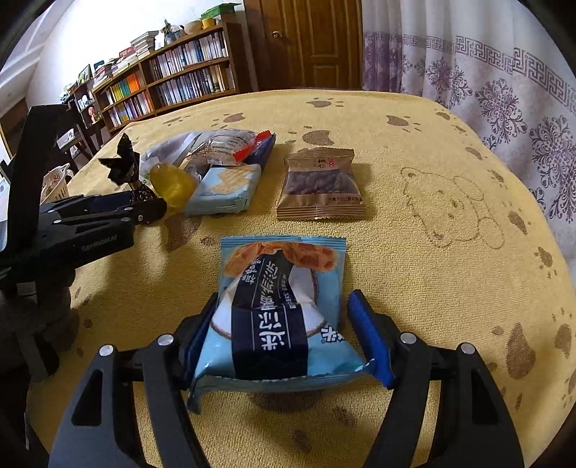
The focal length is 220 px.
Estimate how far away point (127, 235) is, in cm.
11.6
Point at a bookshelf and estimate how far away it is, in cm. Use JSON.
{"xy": [173, 79], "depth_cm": 122.1}
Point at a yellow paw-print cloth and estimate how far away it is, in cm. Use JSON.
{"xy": [450, 180], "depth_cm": 17.3}
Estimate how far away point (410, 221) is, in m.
0.147
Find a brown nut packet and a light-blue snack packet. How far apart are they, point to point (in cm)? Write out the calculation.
Brown nut packet: pixel (320, 185), depth ≈ 16.0 cm
Light-blue snack packet: pixel (281, 310), depth ≈ 8.4 cm
Gap in the image plane ≈ 7.2 cm
Depth gap = 16.0 - 8.4 = 7.6 cm
Distance = sqrt(gap in the image plane^2 + depth gap^2) = sqrt(7.2^2 + 7.6^2) = 10.5 cm
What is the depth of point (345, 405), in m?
0.082
